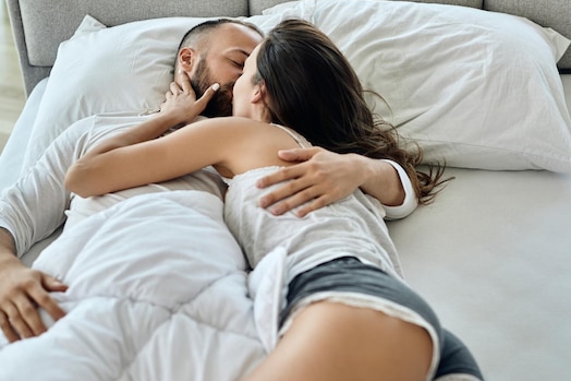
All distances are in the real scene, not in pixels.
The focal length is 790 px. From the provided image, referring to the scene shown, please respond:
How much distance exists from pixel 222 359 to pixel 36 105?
45.8 inches

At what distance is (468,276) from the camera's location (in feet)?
4.80

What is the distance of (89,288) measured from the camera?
1129 millimetres

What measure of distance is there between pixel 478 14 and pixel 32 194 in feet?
3.59

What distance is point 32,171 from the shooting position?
1508 millimetres

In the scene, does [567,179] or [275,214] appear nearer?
[275,214]

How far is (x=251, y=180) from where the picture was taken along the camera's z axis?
1.35m

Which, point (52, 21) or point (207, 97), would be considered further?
point (52, 21)

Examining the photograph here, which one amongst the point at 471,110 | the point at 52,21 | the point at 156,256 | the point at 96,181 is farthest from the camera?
the point at 52,21

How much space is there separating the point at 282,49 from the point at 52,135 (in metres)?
0.59

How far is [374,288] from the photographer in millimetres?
1100

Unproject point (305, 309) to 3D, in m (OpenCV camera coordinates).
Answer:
(0.03, 0.17, 1.11)

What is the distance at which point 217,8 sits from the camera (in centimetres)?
204

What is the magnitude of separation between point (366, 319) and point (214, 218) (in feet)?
1.16

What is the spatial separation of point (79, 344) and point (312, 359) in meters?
0.30

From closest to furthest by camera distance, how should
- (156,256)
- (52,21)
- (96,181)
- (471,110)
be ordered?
(156,256)
(96,181)
(471,110)
(52,21)

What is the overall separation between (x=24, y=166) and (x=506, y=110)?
40.7 inches

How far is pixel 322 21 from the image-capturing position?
1864 millimetres

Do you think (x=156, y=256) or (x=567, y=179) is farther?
(x=567, y=179)

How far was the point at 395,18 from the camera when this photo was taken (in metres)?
1.85

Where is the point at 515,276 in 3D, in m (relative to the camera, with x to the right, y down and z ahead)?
(0.42, 0.16, 1.47)

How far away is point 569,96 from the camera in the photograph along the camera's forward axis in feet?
6.53

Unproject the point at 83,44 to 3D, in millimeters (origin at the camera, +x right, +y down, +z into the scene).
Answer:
(-486, -351, 1898)
